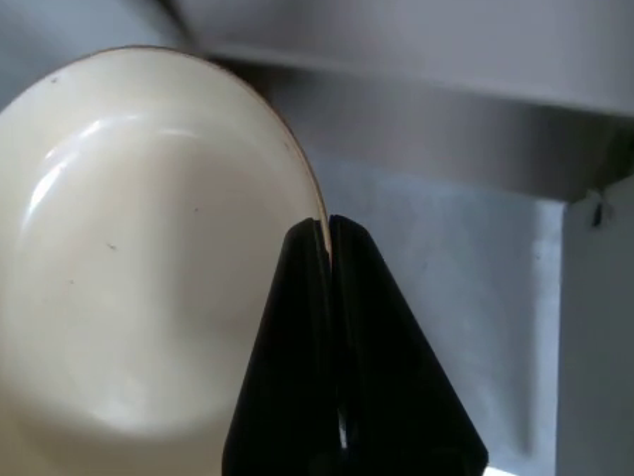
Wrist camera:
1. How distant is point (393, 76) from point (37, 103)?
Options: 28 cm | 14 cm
28 cm
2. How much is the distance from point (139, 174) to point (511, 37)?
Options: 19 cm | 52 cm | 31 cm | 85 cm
31 cm
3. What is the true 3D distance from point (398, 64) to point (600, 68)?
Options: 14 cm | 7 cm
14 cm
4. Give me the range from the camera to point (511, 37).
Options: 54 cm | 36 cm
36 cm
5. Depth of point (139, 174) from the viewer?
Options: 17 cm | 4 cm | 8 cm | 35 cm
17 cm
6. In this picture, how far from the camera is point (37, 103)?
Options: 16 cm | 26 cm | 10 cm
16 cm
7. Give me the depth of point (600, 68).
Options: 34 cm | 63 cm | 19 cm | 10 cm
34 cm
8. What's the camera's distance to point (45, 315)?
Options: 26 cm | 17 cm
17 cm
